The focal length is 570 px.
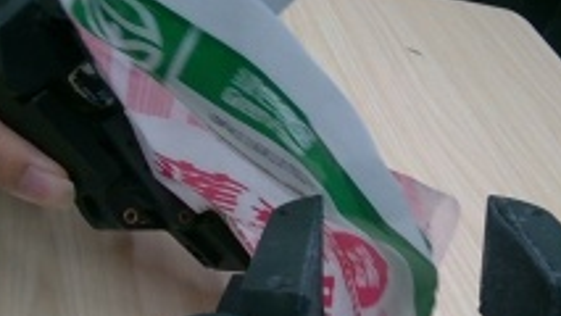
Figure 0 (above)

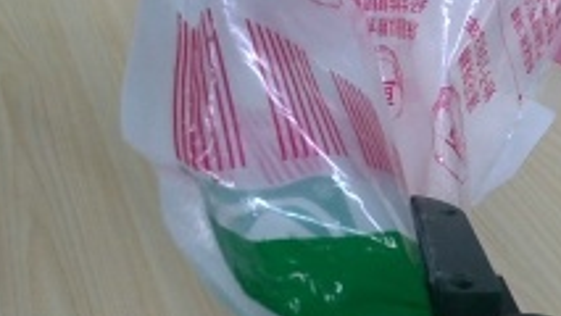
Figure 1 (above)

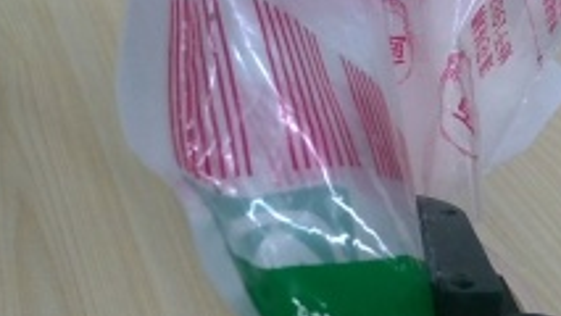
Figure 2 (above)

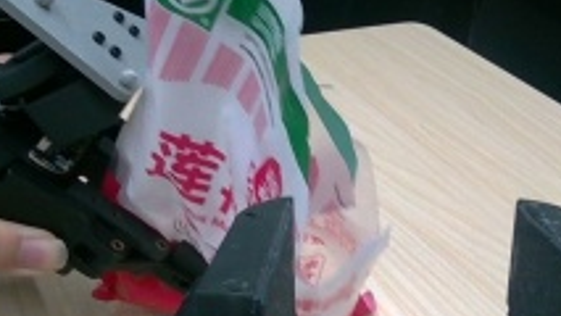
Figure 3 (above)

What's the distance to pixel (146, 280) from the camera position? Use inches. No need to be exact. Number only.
11

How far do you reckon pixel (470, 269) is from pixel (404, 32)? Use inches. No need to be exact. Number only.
16

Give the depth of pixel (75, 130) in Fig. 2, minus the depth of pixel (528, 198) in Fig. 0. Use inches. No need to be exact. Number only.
-5

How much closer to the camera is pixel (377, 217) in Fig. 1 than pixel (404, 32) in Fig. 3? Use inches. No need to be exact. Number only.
24

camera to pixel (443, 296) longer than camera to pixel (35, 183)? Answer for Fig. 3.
yes

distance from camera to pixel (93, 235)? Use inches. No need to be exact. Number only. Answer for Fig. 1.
10

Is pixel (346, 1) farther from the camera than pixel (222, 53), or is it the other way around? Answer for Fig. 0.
pixel (346, 1)

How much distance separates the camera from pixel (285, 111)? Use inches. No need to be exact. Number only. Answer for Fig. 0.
5

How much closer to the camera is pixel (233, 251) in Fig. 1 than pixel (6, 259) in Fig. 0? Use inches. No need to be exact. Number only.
7

